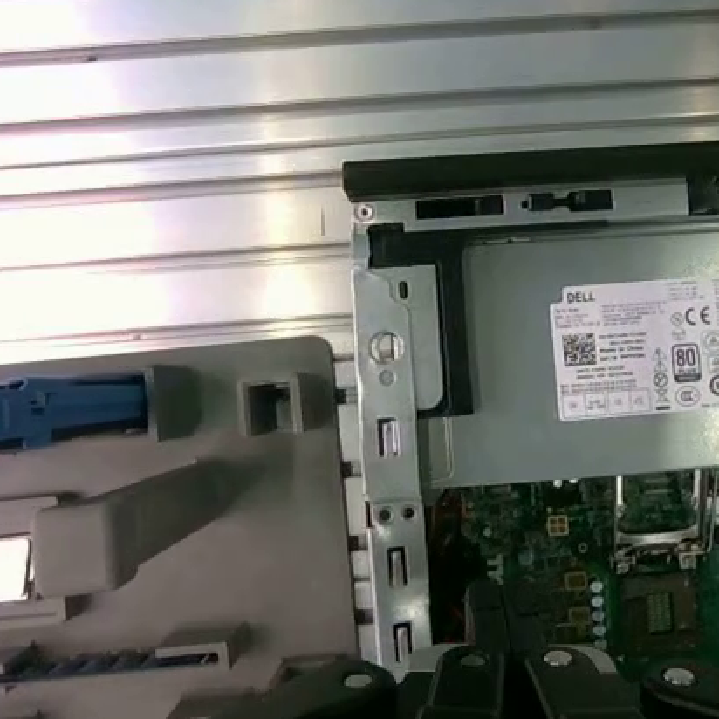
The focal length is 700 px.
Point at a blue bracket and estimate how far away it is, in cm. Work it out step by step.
Location: (27, 410)
Edge pixels: (42, 377), (49, 443)
Size in the image = √((49 - 42)² + (443 - 377)²) = 66 px
Actual size ≈ 2.4 cm
Distance from the camera = focal length · actual size / size in the image = 700 · 2.4 / 66 = 25.5 cm
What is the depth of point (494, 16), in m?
0.387
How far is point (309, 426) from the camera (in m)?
0.345
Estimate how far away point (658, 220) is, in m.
0.217
